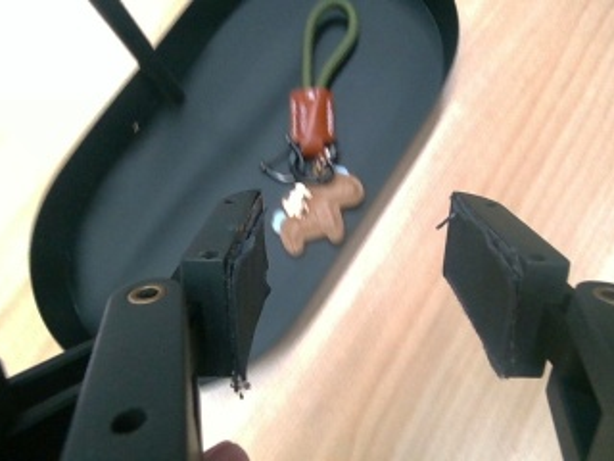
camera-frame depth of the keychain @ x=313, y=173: 10 in.
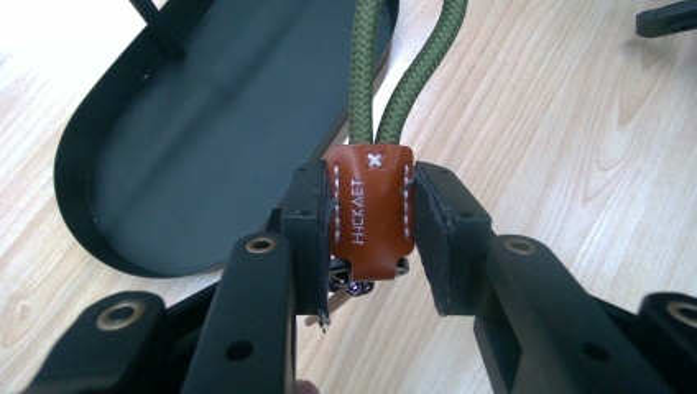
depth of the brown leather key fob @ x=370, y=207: 4 in.
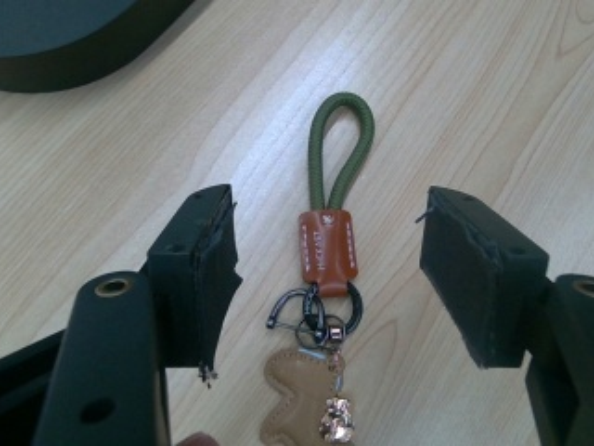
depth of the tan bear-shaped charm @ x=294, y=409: 7 in.
